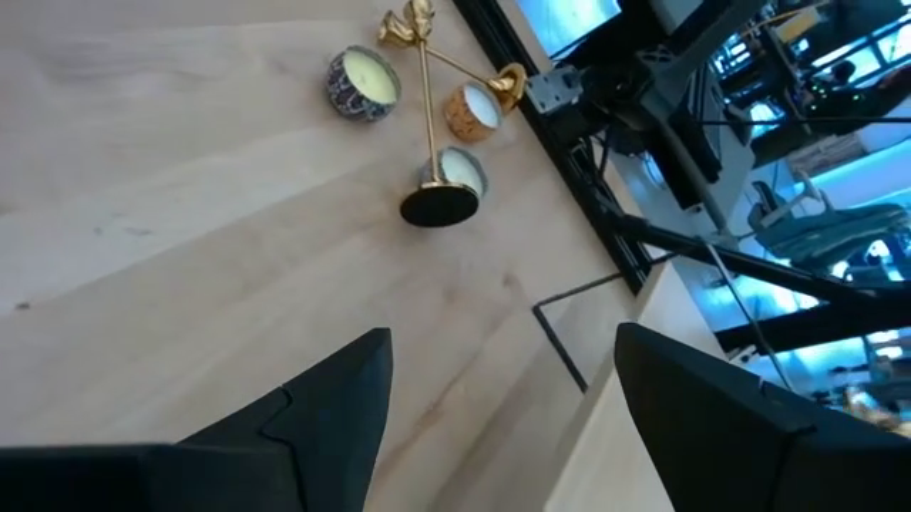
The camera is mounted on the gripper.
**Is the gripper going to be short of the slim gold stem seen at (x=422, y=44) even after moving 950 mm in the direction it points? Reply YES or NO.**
NO

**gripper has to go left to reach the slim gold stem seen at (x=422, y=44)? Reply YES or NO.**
YES

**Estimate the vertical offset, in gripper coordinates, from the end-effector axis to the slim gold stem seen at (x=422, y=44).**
103 mm up

